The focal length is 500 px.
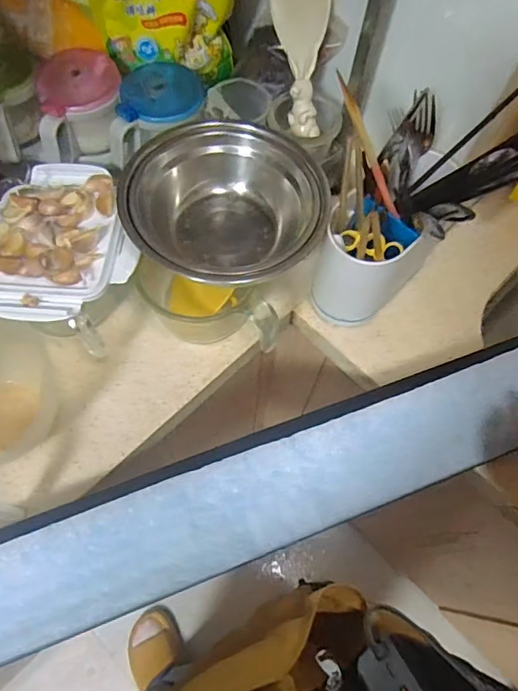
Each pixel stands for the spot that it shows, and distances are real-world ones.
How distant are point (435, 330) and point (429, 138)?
20.7cm

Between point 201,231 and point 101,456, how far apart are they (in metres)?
0.252

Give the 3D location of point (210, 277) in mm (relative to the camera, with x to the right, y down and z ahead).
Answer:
(-44, -62, 457)

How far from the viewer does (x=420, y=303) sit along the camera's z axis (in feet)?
1.896

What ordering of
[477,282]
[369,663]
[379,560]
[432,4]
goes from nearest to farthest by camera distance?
[369,663] < [432,4] < [477,282] < [379,560]

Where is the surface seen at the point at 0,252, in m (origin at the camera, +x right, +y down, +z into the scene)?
(-0.235, -0.084, 0.452)

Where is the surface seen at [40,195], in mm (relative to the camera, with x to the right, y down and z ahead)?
(-212, -146, 484)

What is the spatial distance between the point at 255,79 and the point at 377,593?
115.3cm

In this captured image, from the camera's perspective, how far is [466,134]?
1.601ft

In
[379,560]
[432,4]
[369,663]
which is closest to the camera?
[369,663]

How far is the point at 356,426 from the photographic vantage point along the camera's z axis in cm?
50.6

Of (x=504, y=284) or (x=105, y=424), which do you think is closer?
(x=105, y=424)

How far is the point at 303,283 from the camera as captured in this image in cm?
58.6

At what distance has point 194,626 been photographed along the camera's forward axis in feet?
3.763

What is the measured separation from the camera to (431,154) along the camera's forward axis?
504 millimetres

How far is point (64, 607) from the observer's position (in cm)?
44.2

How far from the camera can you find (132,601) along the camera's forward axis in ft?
1.447

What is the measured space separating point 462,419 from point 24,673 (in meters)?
1.133

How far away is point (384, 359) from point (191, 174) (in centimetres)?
28.8

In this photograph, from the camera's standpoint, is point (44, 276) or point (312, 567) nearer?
point (44, 276)

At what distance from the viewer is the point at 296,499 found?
48.4 centimetres

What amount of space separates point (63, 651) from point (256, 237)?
1.109 meters

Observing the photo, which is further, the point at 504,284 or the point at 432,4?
the point at 504,284
